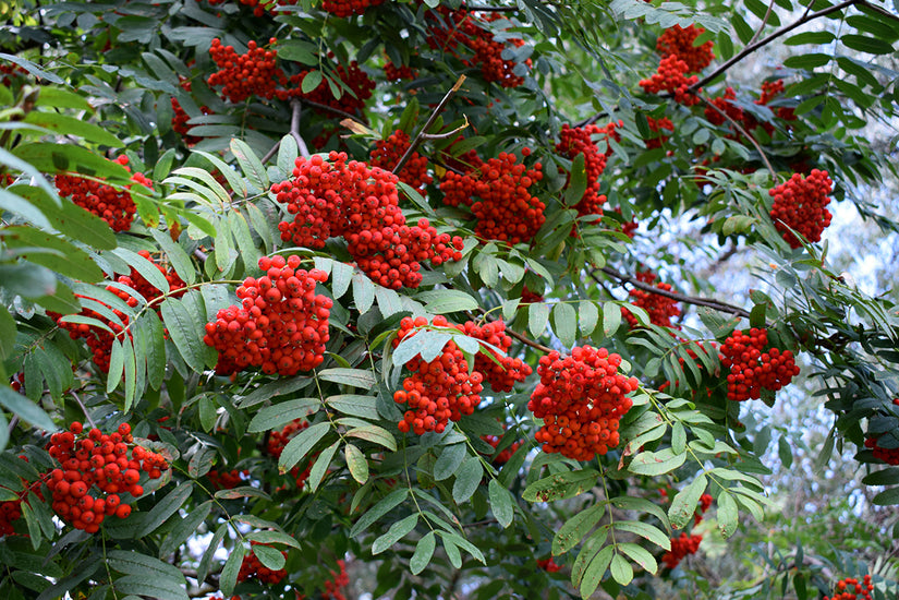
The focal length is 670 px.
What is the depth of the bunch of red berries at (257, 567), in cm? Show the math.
Edge pixels: (238, 573), (287, 573)
Actual span ≈ 21.3 cm
Span in the image = 287 - 238 = 49 px
Depth = focal length × actual span / span in the image = 670 × 21.3 / 49 = 291.2 cm
